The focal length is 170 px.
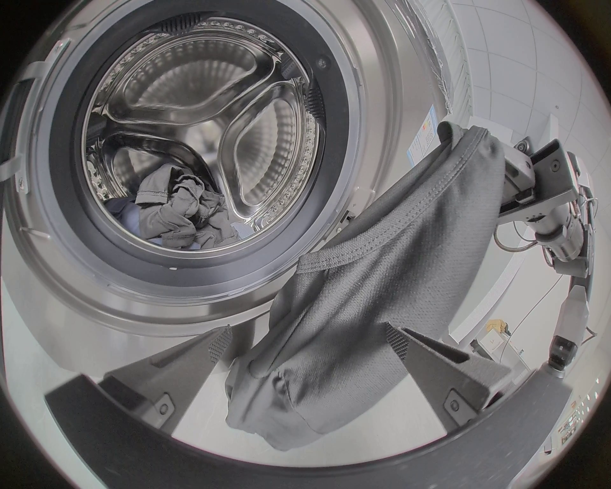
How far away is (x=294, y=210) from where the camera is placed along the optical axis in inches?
9.60

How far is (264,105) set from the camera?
319 mm

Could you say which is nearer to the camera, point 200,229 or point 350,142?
point 350,142

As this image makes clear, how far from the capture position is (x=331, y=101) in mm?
143

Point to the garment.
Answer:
(394,255)

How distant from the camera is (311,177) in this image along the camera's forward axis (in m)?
0.23

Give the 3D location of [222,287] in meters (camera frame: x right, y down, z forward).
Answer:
(-0.101, 0.054, 0.190)

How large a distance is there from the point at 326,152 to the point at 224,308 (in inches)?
9.66

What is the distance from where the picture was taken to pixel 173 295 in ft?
0.51

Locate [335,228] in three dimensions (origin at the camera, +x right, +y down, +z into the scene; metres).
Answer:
(0.045, -0.022, 0.235)

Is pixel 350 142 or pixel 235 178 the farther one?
pixel 235 178

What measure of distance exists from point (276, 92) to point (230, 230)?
0.36 m

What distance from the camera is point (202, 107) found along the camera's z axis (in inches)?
9.63

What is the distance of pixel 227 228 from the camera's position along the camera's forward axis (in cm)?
33.6

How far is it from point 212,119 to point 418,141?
15.57 inches

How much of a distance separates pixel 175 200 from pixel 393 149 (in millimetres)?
329

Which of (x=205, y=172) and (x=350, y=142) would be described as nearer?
(x=350, y=142)

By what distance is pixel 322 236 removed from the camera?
0.23m
